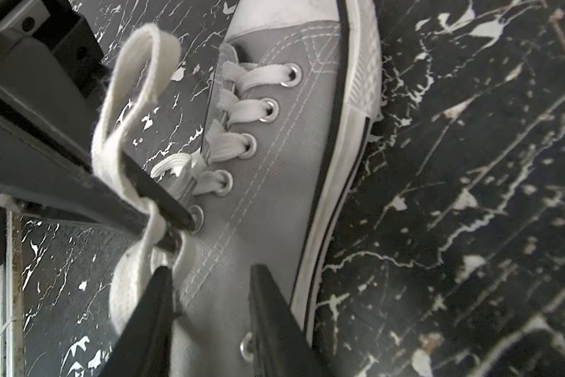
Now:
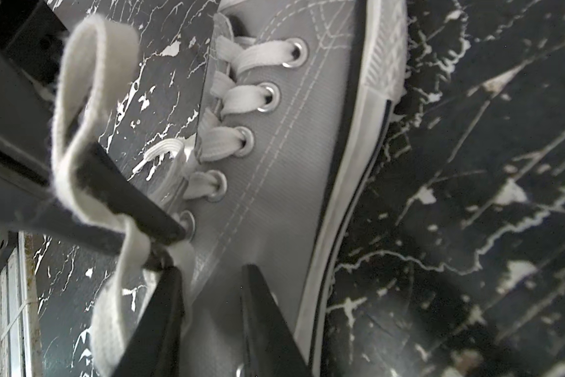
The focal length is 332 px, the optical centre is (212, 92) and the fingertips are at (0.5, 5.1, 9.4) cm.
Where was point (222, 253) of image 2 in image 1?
[228, 241]
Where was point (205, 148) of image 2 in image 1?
[214, 151]
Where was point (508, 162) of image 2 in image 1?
[463, 175]
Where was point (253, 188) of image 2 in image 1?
[256, 185]
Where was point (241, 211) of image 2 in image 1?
[245, 204]
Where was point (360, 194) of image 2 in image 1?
[343, 202]
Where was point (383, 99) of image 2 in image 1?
[363, 116]
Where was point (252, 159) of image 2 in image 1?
[255, 160]
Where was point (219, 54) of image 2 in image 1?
[225, 76]
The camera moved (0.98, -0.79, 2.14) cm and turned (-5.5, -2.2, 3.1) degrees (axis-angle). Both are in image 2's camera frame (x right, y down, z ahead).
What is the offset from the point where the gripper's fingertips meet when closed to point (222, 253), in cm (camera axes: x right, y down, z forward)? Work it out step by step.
Match in image 1: (228, 241)
Lens distortion: small
Corrected for the turn = (228, 241) rotated by (5.5, 2.2, -3.1) degrees = (247, 203)
Shift in y = 203 - 253 = -50 px
Pixels from centre = 203 - 92 = 111 px
Depth = (focal length * move down - pixels from centre * move ahead) / shift = (332 * (-0.79) - 111 * 2.14) / (-50) = (-262.28 - 237.54) / (-50) = -499.82 / (-50) = 10.0 cm
Right of the camera ≈ 0.3 cm
Down from the camera ≈ 4.5 cm
Offset = (right, down, depth) - fingertips = (0.3, 4.5, 10.0) - (0.5, 5.1, 9.4) = (-0.2, -0.6, 0.6) cm
Is that point where the fingertips would close? maybe
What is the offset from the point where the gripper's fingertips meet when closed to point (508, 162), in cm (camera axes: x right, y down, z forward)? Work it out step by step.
Match in image 1: (463, 175)
Lens distortion: small
Corrected for the turn = (463, 175) rotated by (5.5, 2.2, -3.1) degrees = (482, 130)
Shift in y = 130 - 162 = -32 px
Pixels from centre = 130 - 92 = 38 px
Depth = (focal length * move down - pixels from centre * move ahead) / shift = (332 * (-0.79) - 38 * 2.14) / (-32) = (-262.28 - 81.32) / (-32) = -343.6 / (-32) = 10.7 cm
Right of the camera ≈ 9.6 cm
Down from the camera ≈ 2.1 cm
Offset = (right, down, depth) - fingertips = (9.6, 2.1, 10.7) - (0.5, 5.1, 9.4) = (9.1, -3.0, 1.3) cm
Is that point where the fingertips would close? no
